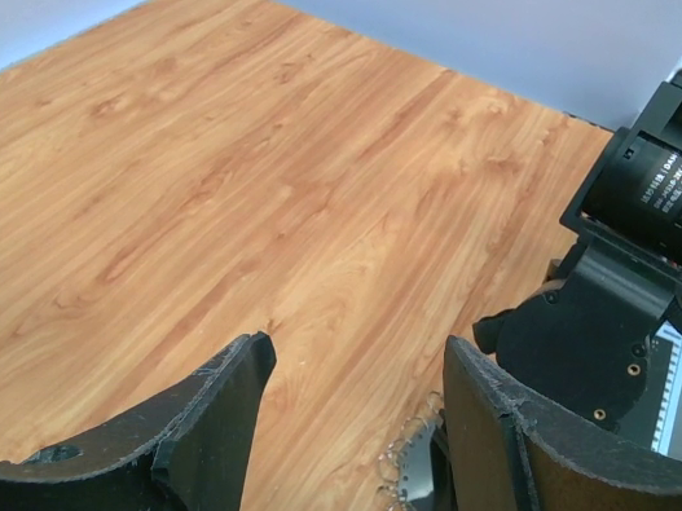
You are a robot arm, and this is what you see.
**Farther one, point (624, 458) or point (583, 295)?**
Point (583, 295).

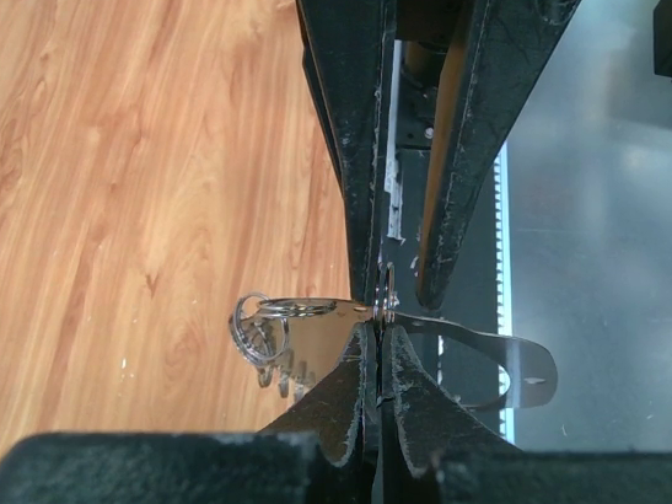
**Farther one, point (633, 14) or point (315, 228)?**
Point (633, 14).

